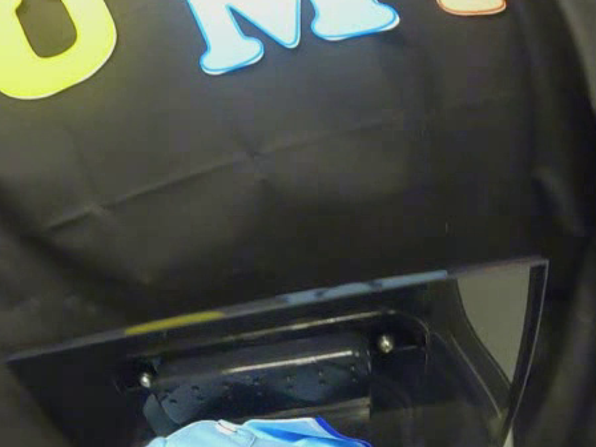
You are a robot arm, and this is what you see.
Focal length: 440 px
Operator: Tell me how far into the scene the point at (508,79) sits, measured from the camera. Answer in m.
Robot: Roughly 0.730m.
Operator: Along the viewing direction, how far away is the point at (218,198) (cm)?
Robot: Roughly 80.9cm.
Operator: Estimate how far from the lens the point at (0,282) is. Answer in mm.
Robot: Roughly 810mm.
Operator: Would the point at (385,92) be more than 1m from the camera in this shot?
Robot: No.
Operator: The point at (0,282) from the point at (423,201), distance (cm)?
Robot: Roughly 92.6cm.
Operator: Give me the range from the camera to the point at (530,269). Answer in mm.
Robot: Roughly 242mm.
